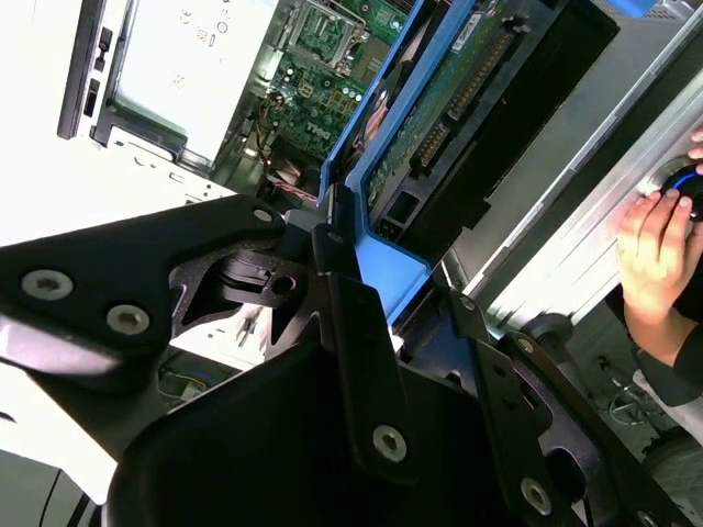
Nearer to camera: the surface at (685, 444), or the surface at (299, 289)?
surface at (299, 289)

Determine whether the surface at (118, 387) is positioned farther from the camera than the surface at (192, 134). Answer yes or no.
no

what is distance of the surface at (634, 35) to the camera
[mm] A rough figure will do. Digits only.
338

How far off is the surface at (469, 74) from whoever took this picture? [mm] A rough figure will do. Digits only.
116

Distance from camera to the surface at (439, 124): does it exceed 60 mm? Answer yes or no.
yes

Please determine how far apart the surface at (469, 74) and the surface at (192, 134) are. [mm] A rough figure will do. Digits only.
245

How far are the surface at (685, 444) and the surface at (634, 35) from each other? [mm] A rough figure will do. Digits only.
1572

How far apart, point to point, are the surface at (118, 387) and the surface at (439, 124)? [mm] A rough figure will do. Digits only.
101

